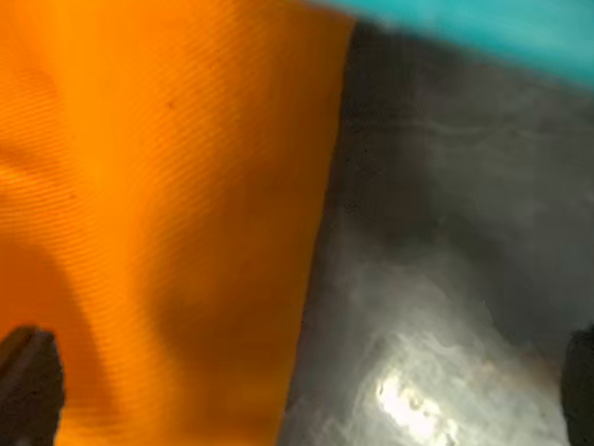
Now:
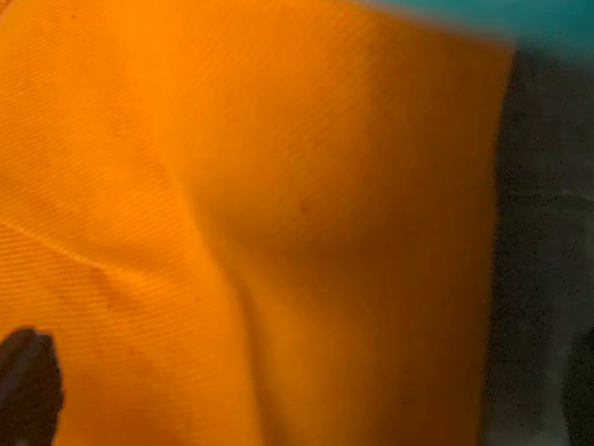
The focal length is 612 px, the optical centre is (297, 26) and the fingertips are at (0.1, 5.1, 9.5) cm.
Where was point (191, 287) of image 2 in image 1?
[67, 186]
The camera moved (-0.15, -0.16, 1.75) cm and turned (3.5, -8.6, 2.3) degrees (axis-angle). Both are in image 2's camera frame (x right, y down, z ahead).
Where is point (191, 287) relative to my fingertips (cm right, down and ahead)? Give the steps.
Same point in image 1: (67, 186)
Lens distortion: small, but non-square pixels can throw off triangulation
Depth by eye: about 12.0 cm
Right of the camera: about -2.1 cm
Down from the camera: about 4.8 cm
Offset = (right, down, depth) - fingertips = (-2.1, 4.8, 12.0) - (0.1, 5.1, 9.5) = (-2.2, -0.3, 2.5) cm
If I closed now, would that point be between the fingertips? no
